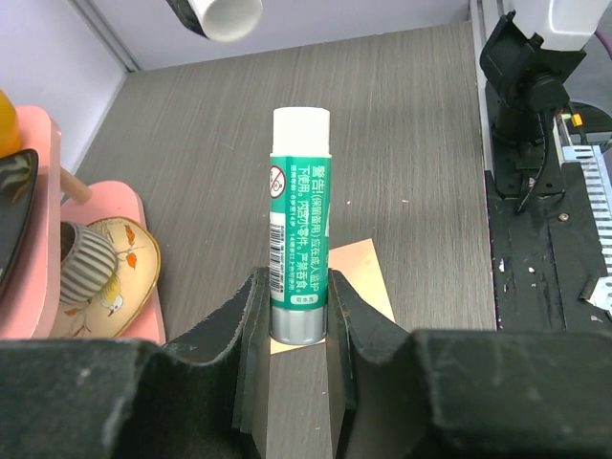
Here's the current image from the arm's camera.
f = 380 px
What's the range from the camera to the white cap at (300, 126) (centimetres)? Roughly 11.0 centimetres
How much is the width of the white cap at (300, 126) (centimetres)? Roughly 1.7 centimetres
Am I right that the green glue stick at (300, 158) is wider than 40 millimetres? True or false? False
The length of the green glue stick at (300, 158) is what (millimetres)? Roughly 73 millimetres
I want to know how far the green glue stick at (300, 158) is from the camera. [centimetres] Roughly 11.0 centimetres
